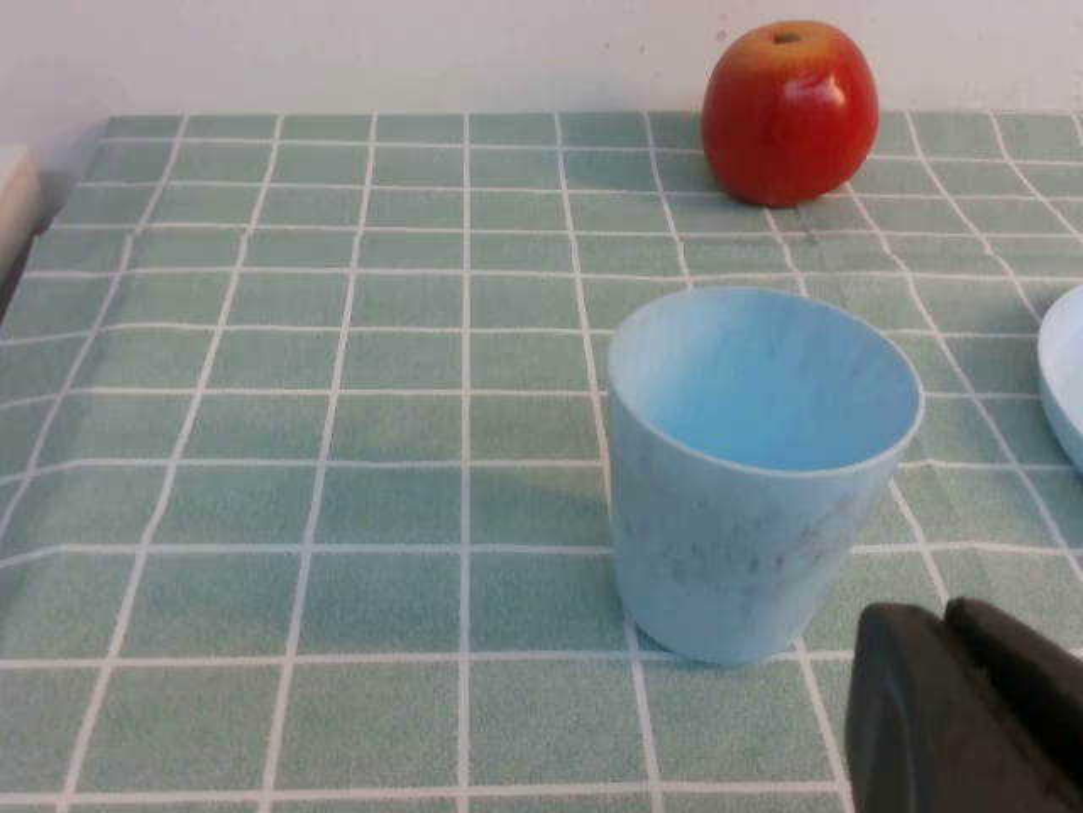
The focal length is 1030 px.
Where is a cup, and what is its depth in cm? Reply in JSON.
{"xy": [752, 492], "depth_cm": 24.1}
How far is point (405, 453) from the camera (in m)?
0.361
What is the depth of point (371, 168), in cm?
52.9
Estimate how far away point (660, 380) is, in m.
0.297
